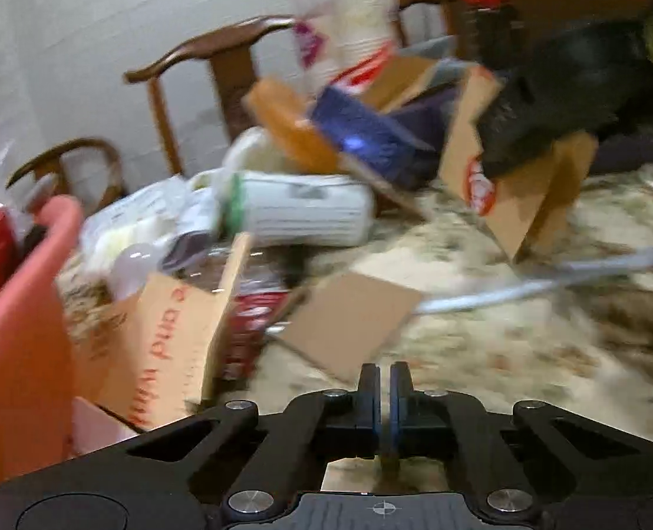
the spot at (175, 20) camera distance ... 111.1 centimetres
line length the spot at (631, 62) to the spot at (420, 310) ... 15.4 centimetres
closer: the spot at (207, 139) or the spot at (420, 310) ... the spot at (420, 310)
